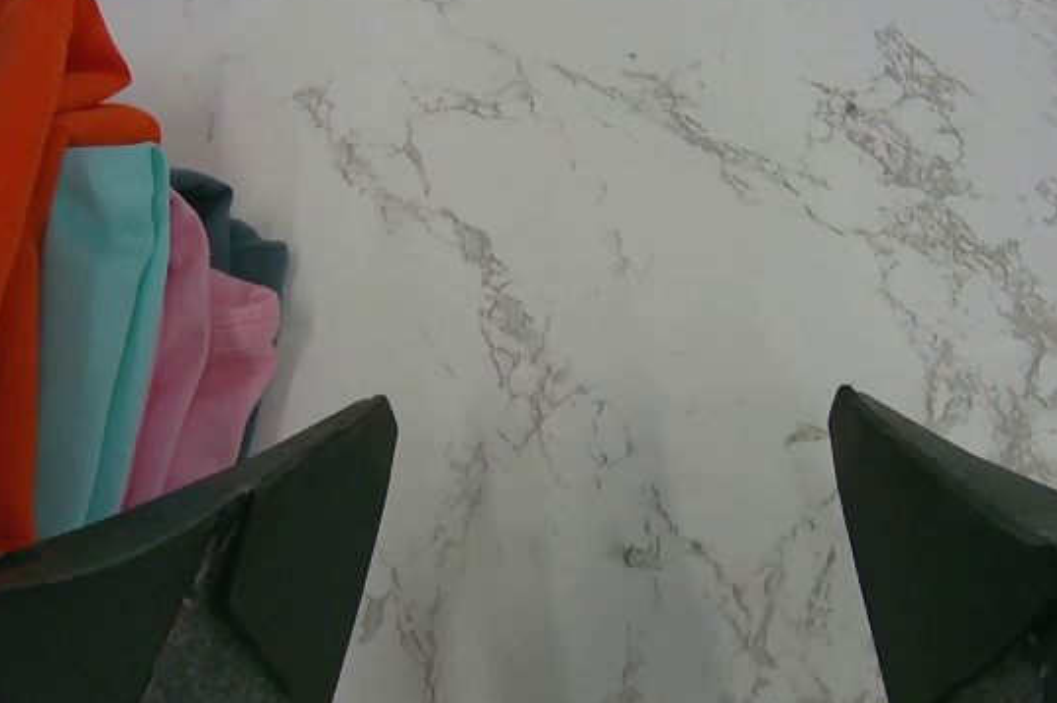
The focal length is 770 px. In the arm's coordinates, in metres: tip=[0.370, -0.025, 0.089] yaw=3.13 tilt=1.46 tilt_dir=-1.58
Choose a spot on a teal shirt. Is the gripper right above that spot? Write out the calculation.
Teal shirt: at (107, 238)
Spot straight below the gripper: (611, 536)
Offset right in the image ~ -0.115 m
Offset up in the image ~ 0.044 m
Image right, in the arm's axes = (cos(yaw), sin(yaw)) = (cos(3.13), sin(3.13)) = (-1.000, 0.012)
Image up, in the arm's axes = (-sin(yaw), cos(yaw)) = (-0.012, -1.000)
Move = offset right * image right + offset up * image up = -0.115 * (-1.000, 0.012) + 0.044 * (-0.012, -1.000) = (0.114, -0.045) m
Goal = tip + move = (0.370, -0.025) + (0.114, -0.045) = (0.484, -0.070) m
Length of the move = sqrt(0.114**2 + (-0.045)**2) = 0.123 m
Lined up (within 0.02 m)? 0.123 >= 0.02, so no
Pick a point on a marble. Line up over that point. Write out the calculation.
Marble: at (639, 148)
Spot straight below the gripper: (611, 536)
Offset right in the image ~ 0.010 m
Offset up in the image ~ 0.143 m
Image right, in the arm's axes = (cos(yaw), sin(yaw)) = (cos(3.13), sin(3.13)) = (-1.000, 0.012)
Image up, in the arm's axes = (-sin(yaw), cos(yaw)) = (-0.012, -1.000)
Move = offset right * image right + offset up * image up = 0.010 * (-1.000, 0.012) + 0.143 * (-0.012, -1.000) = (-0.012, -0.143) m
Goal = tip + move = (0.370, -0.025) + (-0.012, -0.143) = (0.358, -0.168) m
Length of the move = sqrt((-0.012)**2 + (-0.143)**2) = 0.144 m
Already lined up (within 0.02 m)? 0.144 >= 0.02, so no
